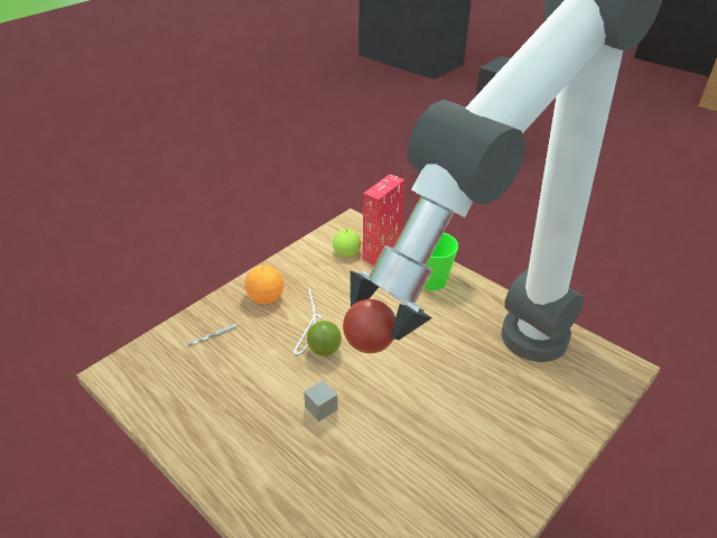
The distance from the camera to the block near column 320, row 400 is 105 centimetres.
The box near column 382, row 216 is at a depth of 132 centimetres.
The distance of the block near column 320, row 400 from the ball near column 324, row 337 is about 13 centimetres.
Of the pair the spot at pixel column 573, row 295 and the spot at pixel column 495, row 209, the one farther out is the spot at pixel column 495, row 209.
The z-distance from the camera to the ball near column 324, row 337 is 114 centimetres.
Given the spot at pixel column 219, row 244 and the spot at pixel column 327, row 406, the farther one from the lens is the spot at pixel column 219, row 244.
From where the picture was taken, the spot at pixel column 271, row 419 is about 107 centimetres away.
